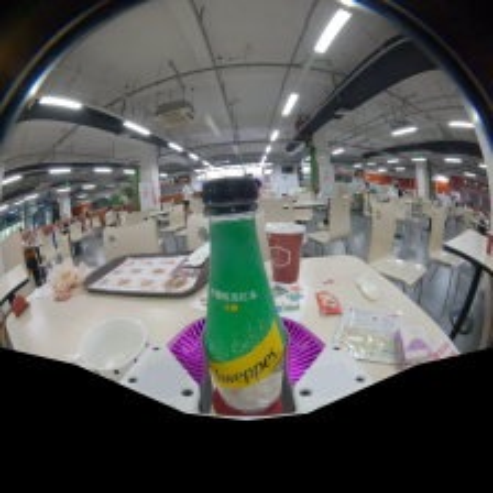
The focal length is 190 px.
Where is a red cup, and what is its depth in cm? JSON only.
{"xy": [285, 238], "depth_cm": 39.5}
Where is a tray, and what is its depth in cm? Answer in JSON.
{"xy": [93, 278], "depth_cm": 45.6}
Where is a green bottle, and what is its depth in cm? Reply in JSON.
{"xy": [243, 335], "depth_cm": 8.7}
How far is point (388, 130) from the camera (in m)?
4.226
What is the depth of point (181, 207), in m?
3.290
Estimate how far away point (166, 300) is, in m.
0.380
